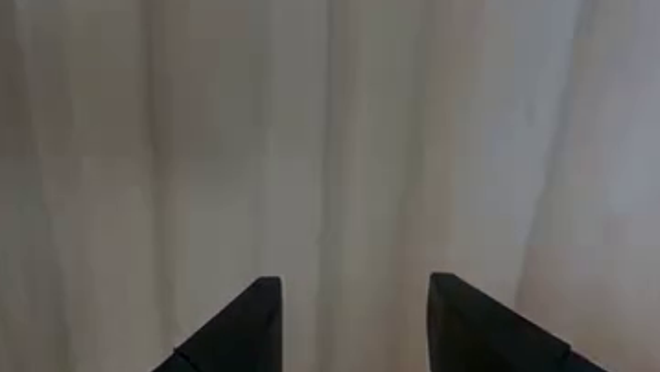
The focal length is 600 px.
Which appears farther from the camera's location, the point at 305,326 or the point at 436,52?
the point at 305,326

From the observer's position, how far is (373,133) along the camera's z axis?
13.4 cm

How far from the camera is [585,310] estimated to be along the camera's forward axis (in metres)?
0.181

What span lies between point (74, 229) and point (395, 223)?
74 millimetres

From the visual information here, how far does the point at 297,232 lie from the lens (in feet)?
0.459

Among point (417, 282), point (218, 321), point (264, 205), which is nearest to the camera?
point (218, 321)

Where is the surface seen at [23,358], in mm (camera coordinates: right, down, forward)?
(-72, 40, 133)

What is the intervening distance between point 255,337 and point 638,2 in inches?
4.59

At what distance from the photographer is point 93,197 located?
0.399 ft

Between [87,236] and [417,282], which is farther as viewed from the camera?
[417,282]

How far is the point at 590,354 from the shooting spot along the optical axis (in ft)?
0.625

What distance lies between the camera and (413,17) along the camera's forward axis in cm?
12.5

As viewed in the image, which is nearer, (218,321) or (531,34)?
(218,321)

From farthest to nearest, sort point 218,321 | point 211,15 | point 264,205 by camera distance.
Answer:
point 264,205, point 211,15, point 218,321

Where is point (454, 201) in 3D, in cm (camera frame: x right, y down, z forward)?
(3.0, 0.4, 14.9)

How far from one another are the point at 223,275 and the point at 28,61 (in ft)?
0.206

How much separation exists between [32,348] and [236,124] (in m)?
0.072

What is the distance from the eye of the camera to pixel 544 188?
0.510ft

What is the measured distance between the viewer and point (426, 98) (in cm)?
13.4

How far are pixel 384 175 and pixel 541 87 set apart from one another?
0.135 feet

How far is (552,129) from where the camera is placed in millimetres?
148

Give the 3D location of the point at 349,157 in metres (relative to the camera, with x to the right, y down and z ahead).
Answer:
(0.004, -0.006, 0.135)
